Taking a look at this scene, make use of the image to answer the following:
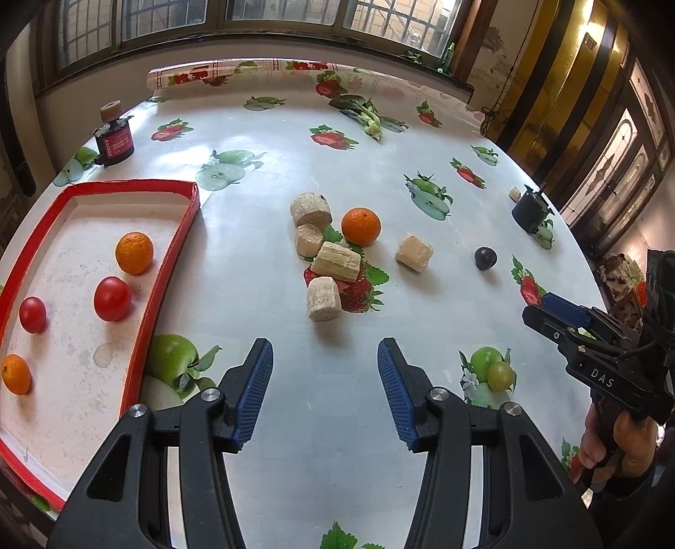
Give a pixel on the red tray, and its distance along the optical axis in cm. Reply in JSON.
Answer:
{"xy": [167, 258], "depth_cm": 16.4}

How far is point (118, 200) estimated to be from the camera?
0.214 metres

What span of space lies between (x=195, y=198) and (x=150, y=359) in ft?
0.457

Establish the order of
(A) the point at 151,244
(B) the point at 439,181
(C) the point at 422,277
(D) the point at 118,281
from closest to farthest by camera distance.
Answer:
1. (D) the point at 118,281
2. (A) the point at 151,244
3. (C) the point at 422,277
4. (B) the point at 439,181

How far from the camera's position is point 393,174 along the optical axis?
33.7 cm

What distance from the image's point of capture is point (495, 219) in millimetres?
342

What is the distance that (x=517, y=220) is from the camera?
1.176 feet

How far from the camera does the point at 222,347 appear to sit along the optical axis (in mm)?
167

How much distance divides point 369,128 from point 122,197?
38.8 cm

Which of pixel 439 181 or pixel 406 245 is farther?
pixel 439 181

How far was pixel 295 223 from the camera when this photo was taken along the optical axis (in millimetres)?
228

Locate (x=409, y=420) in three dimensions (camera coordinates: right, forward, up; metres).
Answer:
(0.027, 0.071, -0.046)

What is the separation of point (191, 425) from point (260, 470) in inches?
3.97

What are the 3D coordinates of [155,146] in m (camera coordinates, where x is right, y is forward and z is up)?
(-0.255, 0.294, 0.196)

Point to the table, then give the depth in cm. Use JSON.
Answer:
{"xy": [262, 262], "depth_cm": 21.4}

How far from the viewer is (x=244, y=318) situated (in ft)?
0.601

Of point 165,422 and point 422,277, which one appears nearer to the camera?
point 165,422

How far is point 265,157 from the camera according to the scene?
305 mm

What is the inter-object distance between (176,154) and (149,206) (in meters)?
0.114

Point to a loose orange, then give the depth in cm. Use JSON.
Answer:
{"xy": [361, 226], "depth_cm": 22.5}
